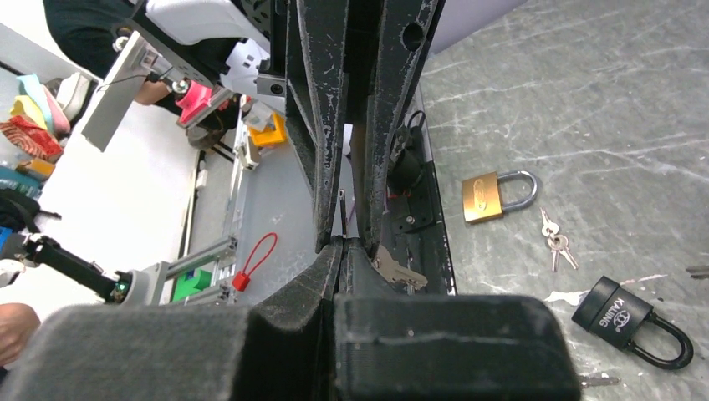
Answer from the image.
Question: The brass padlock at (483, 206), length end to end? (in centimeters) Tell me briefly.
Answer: Probably 10.0 centimetres.

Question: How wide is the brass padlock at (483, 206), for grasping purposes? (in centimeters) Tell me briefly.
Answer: Something like 6.0 centimetres.

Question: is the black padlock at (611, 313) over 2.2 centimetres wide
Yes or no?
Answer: Yes

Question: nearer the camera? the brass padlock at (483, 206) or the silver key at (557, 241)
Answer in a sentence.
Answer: The silver key is nearer the lens.

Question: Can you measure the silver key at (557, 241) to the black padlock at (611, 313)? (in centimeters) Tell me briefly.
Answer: Just about 10.3 centimetres.

